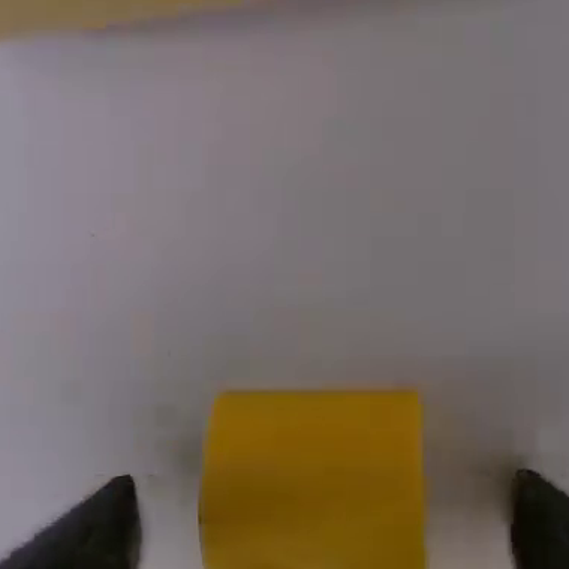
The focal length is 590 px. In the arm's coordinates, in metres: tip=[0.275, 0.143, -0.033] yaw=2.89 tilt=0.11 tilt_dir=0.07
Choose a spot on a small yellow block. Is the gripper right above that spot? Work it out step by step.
Small yellow block: pixel (310, 481)
Spot straight below the gripper: (328, 506)
Offset right in the picture ≈ -0.001 m
Offset up in the picture ≈ 0.016 m
Picture right, in the arm's axes = (cos(yaw), sin(yaw)) = (cos(2.89), sin(2.89)) = (-0.969, 0.249)
Picture up, in the arm's axes = (-sin(yaw), cos(yaw)) = (-0.249, -0.969)
Move = offset right × picture right + offset up × picture up = -0.001 × (-0.969, 0.249) + 0.016 × (-0.249, -0.969) = (-0.003, -0.016) m
Target = tip + move = (0.275, 0.143) + (-0.003, -0.016) = (0.272, 0.127) m
Length of the move = √((-0.003)² + (-0.016)²) = 0.016 m
Lined up (within 0.02 m)? 0.016 < 0.02, so yes
